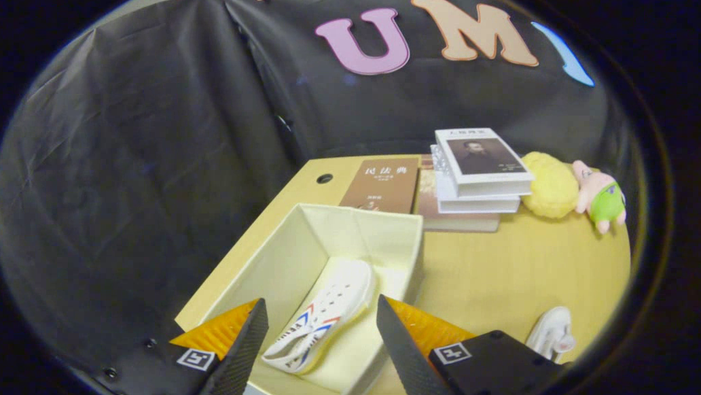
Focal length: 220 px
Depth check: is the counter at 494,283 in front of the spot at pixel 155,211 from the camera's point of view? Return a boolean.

True

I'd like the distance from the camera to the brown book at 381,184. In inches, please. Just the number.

22.0

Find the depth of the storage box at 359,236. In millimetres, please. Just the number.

320

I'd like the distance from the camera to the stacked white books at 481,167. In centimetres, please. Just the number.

39.3

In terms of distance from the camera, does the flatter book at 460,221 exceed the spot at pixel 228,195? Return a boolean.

False

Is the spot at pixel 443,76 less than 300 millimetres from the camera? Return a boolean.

False

